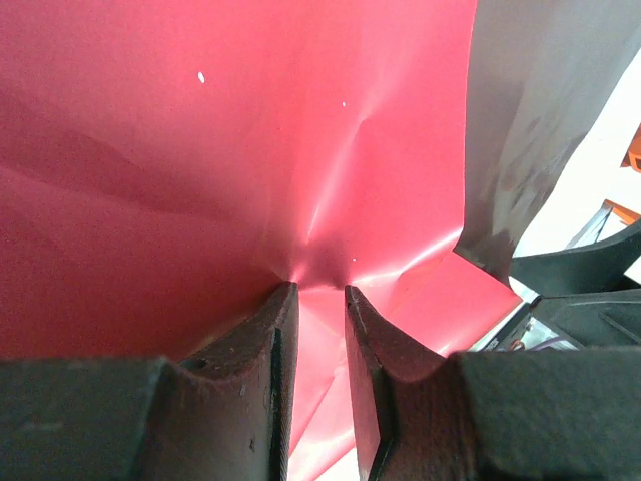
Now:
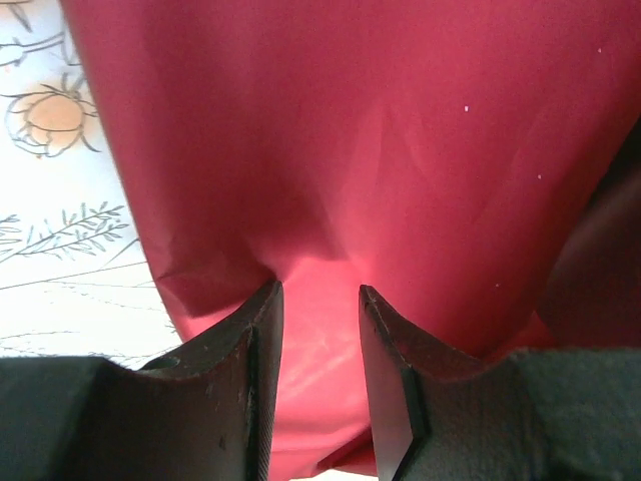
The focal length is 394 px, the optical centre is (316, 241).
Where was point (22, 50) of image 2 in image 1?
out of view
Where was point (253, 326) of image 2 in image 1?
on the gripper
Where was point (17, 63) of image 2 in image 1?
out of view
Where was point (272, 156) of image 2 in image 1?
out of view
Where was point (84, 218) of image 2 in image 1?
out of view
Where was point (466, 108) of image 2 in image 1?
out of view
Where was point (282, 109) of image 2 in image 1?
out of view
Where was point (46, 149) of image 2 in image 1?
out of view
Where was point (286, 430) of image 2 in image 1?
out of view
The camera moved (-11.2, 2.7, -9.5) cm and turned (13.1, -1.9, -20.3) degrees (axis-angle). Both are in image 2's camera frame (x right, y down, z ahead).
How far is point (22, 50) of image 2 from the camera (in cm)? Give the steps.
Match in image 1: out of view, so can't triangulate
Depth by eye: about 9.4 cm
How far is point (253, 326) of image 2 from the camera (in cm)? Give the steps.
Match in image 1: it moves with the camera, so can't triangulate
Depth by eye: about 10.7 cm
